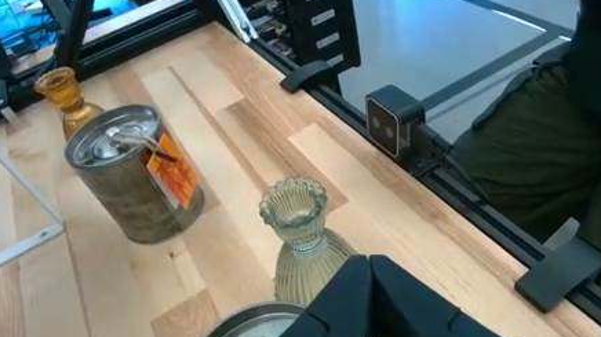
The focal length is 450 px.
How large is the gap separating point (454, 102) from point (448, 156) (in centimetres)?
152.8

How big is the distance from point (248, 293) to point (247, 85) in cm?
29.9

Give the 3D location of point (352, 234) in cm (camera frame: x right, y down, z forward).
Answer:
(4.2, 5.3, 35.3)

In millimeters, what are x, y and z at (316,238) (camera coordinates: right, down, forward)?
(10, 41, 261)

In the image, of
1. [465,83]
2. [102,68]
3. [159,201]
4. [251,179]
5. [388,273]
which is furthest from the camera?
[465,83]

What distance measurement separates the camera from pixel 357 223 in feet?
1.173

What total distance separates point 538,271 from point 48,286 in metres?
0.390

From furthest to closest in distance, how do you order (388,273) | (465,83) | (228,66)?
1. (465,83)
2. (228,66)
3. (388,273)

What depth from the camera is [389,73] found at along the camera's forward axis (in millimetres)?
2034

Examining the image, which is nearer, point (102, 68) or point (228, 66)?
point (228, 66)

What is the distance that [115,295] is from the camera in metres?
0.365

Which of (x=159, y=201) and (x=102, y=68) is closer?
(x=159, y=201)

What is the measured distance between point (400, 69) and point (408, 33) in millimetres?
351

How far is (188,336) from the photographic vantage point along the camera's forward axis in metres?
0.319

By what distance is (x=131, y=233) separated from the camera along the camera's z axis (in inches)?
15.50

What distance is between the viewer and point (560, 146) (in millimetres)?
667

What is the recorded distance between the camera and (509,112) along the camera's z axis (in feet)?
2.324

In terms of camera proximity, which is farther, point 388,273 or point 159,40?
point 159,40

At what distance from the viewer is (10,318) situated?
0.375m

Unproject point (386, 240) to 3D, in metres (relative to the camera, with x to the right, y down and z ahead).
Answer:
(0.067, 0.056, 0.341)

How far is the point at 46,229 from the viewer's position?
0.449 m

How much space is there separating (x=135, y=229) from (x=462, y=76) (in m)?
1.781

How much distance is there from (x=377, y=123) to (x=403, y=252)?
11.9 centimetres
